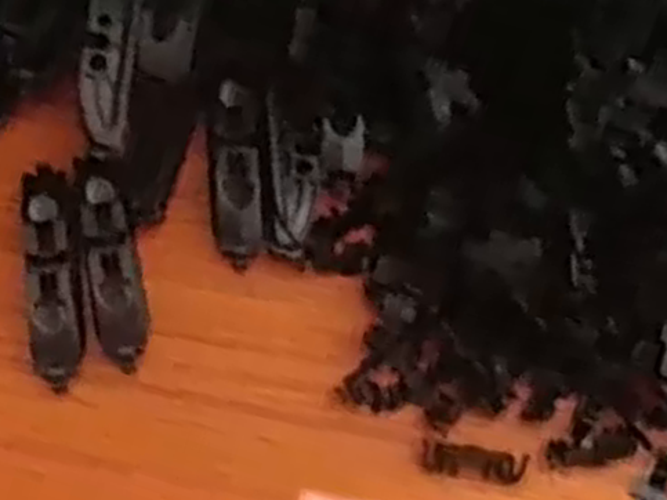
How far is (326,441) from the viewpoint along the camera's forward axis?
37.9 cm

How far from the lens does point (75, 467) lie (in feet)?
1.207

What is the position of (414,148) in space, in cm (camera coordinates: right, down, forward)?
(2.8, -3.5, 40.1)

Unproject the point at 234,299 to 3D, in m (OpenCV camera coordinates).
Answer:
(-0.036, 0.018, 0.395)

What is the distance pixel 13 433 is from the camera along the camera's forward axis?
369 millimetres

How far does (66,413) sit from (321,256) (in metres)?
0.106

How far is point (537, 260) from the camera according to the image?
37.9 cm

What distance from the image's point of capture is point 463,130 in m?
0.396

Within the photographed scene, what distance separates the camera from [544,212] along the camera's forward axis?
381 millimetres

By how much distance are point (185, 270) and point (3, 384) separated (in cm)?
7.6

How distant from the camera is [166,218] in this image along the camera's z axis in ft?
1.317

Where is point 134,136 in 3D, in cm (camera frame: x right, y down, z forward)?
(-7.1, -4.0, 39.3)

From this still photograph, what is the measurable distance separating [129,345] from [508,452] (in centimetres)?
13.5

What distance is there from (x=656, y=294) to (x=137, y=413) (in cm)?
18.0

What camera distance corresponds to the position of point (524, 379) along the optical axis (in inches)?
15.29

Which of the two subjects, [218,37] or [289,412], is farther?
[218,37]

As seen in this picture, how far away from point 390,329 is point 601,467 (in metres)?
0.085

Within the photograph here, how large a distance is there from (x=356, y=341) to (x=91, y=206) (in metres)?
0.104

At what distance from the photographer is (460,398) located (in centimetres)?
38.5
